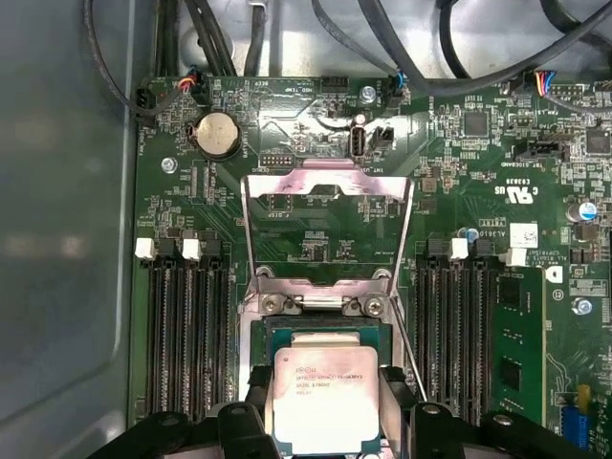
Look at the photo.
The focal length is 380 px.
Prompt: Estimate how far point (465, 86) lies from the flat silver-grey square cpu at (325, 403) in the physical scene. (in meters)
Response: 0.152 m

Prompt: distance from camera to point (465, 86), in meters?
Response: 0.172 m

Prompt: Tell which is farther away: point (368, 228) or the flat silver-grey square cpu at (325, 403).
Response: Point (368, 228)

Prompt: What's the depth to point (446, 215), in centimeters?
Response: 17.8 cm

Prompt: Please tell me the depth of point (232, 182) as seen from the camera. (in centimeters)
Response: 18.1 cm

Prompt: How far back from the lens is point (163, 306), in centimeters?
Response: 17.7 cm

